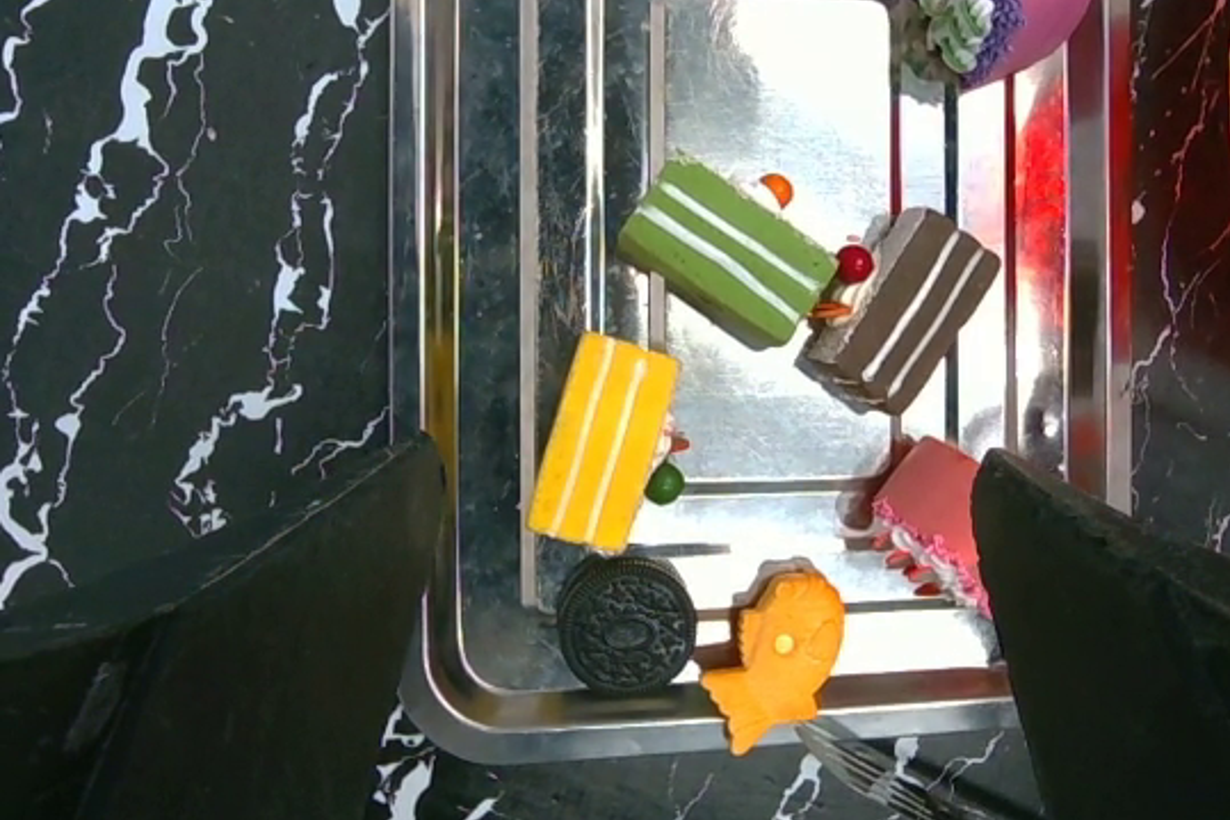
[request] If you listed the objects in the order a Hebrew reader scans a line, which comes last, the orange sweet at 792,629 or the yellow sweet at 596,469?
[reply] The yellow sweet.
[request] Held up as a printed transparency and seen from its reverse side, which side of the yellow sweet at 596,469 would the orange sweet at 792,629 be on, left or right?
[reply] Left.
